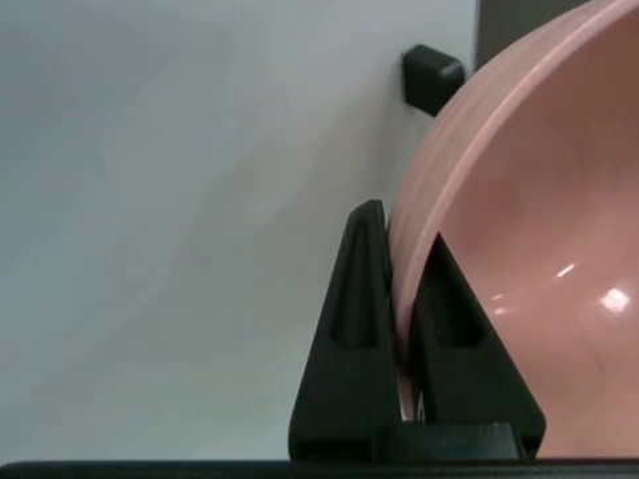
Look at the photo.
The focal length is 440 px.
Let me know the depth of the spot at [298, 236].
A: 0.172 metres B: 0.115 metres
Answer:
A: 0.172 metres
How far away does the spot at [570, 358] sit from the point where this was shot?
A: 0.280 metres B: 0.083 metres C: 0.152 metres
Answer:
C: 0.152 metres
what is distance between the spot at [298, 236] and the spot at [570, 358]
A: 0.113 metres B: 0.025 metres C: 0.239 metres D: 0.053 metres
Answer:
A: 0.113 metres
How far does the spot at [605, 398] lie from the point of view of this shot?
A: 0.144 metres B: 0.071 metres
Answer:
A: 0.144 metres
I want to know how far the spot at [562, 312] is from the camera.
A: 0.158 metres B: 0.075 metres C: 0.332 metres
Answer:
A: 0.158 metres
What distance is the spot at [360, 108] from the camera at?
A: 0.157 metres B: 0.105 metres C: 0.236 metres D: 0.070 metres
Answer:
A: 0.157 metres
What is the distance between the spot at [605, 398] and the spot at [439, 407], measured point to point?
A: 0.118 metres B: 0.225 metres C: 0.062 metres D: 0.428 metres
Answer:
A: 0.118 metres
